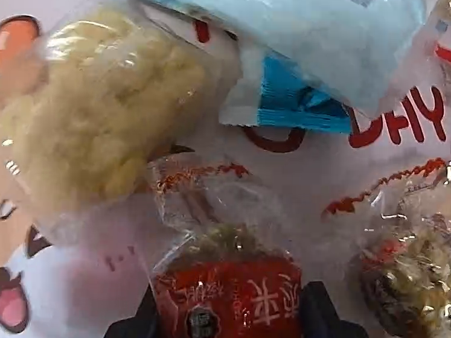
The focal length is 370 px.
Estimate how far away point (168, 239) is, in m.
0.108
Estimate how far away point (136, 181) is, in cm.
11.7
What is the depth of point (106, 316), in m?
0.124
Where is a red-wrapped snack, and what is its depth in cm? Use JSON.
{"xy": [228, 283], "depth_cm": 9.8}
